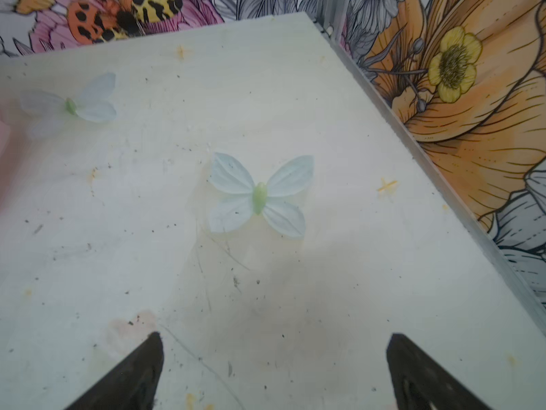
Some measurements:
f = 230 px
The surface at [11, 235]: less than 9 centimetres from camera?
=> no
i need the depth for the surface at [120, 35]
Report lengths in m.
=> 0.354 metres
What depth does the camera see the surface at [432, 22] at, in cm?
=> 26.6 centimetres
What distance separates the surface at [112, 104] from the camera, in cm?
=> 27.0 centimetres
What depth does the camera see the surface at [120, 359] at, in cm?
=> 15.1 centimetres
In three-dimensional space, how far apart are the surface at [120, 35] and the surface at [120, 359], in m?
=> 0.405 metres
